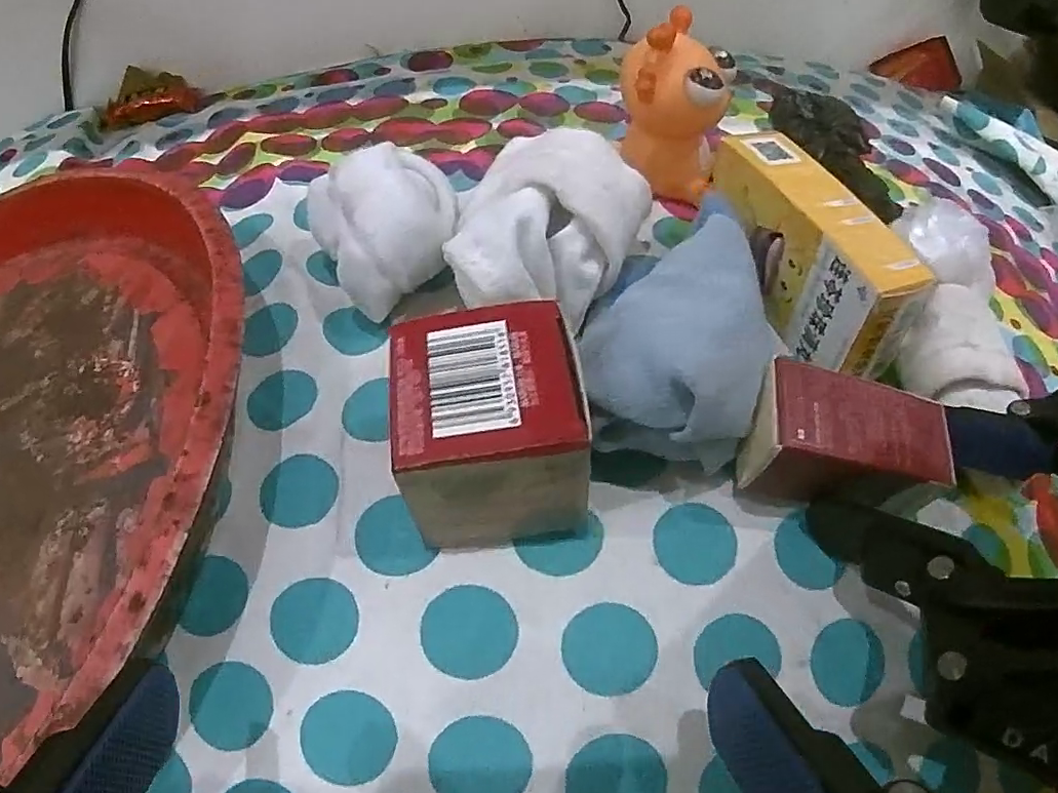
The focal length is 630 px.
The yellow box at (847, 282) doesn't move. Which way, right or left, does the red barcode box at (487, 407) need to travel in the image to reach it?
Right
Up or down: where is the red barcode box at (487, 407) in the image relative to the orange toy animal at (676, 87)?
Down
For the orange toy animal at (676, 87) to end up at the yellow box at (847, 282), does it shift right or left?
Right
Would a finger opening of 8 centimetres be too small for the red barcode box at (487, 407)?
No
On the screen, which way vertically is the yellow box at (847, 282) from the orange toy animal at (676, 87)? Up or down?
Down
